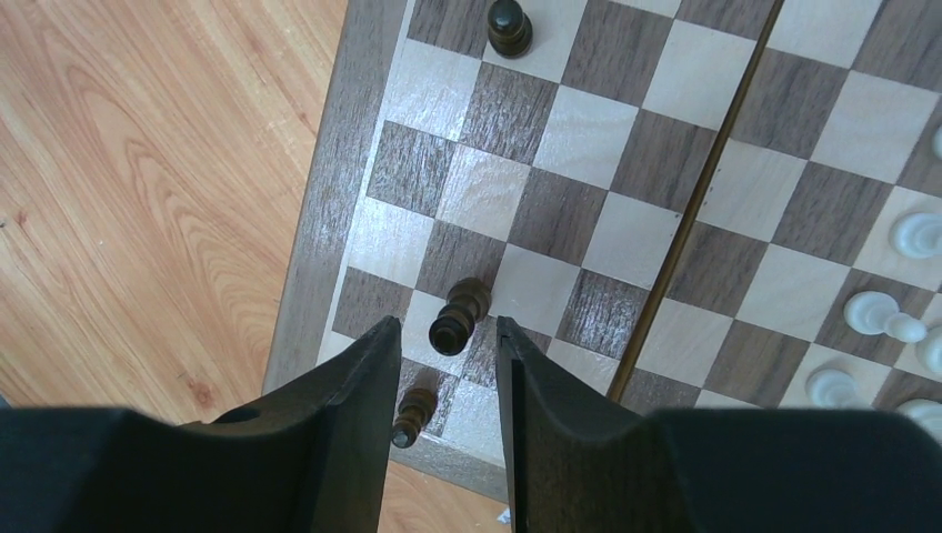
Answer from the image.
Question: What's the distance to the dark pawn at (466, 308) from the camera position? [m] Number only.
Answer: 0.169

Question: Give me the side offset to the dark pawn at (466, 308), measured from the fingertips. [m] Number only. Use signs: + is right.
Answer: +0.006

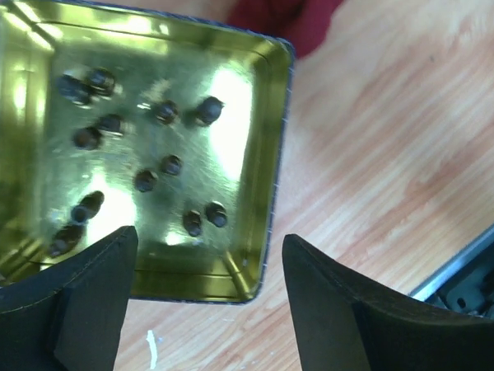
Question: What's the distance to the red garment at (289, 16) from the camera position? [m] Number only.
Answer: 0.239

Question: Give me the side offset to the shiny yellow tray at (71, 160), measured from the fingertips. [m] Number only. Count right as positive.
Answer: -0.101

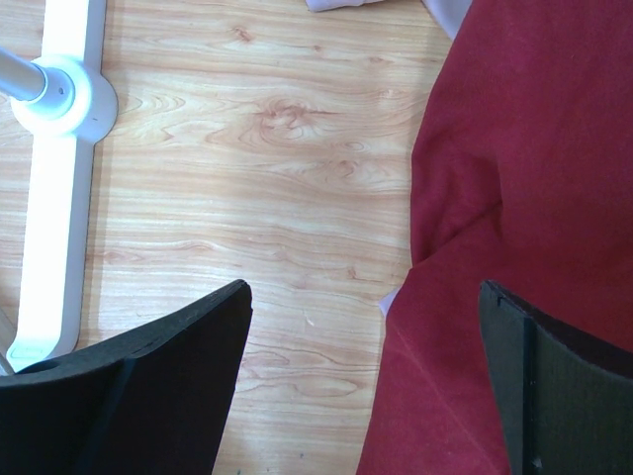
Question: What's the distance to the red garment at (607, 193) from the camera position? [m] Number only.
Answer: 0.166

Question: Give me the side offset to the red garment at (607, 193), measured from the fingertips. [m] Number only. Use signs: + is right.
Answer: +0.095

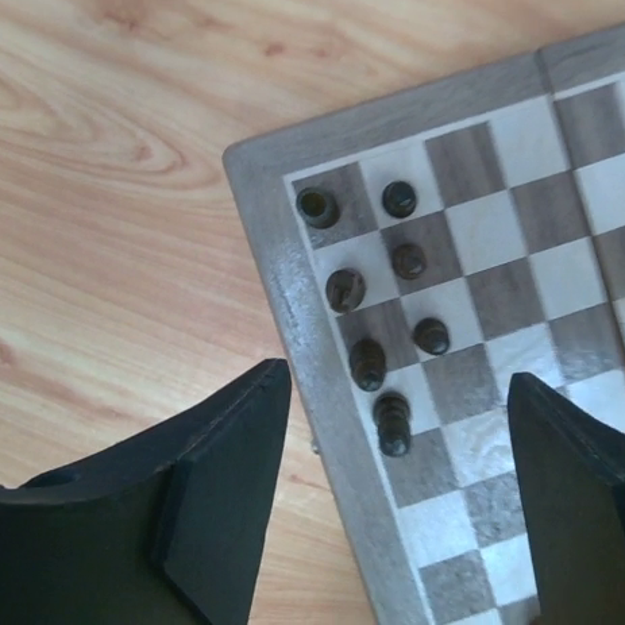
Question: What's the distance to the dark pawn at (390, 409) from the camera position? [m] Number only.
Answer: 0.253

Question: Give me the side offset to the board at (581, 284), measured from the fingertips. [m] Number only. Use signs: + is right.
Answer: +0.081

